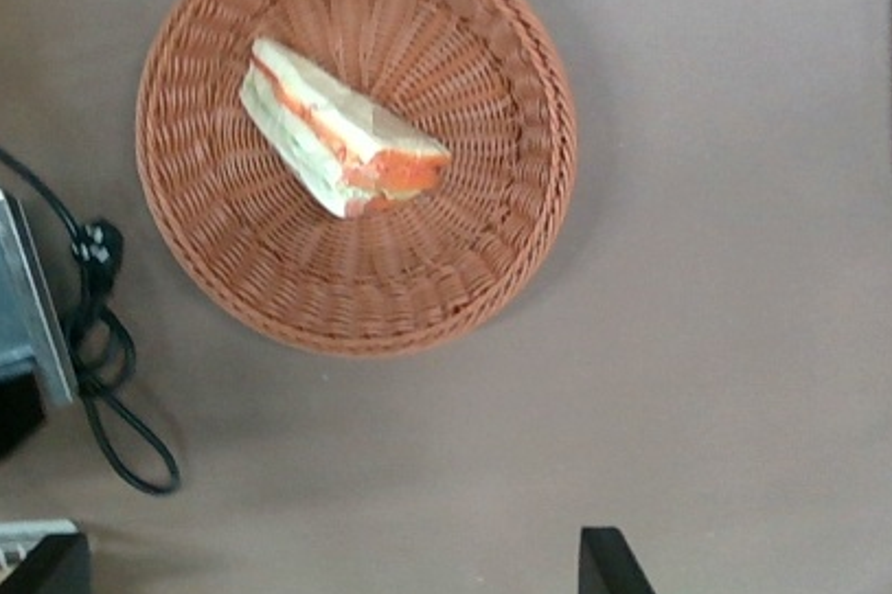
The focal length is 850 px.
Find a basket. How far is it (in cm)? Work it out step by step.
Pixel: (399, 12)
Opposite edges: (139, 135), (575, 135)
Apparent size = 575 − 139 = 436 px
True size ≈ 28.7 cm
Distance from the camera = focal length × true size ÷ apparent size = 850 × 28.7 ÷ 436 = 56.0 cm
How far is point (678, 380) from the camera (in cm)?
64.0
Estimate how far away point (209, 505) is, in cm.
68.1
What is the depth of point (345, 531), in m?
0.679
